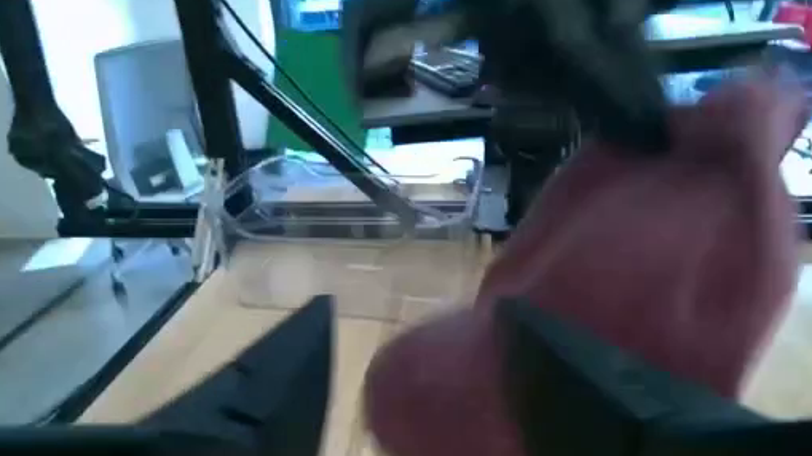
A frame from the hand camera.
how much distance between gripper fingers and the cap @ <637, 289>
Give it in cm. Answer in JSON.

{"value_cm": 7.3}

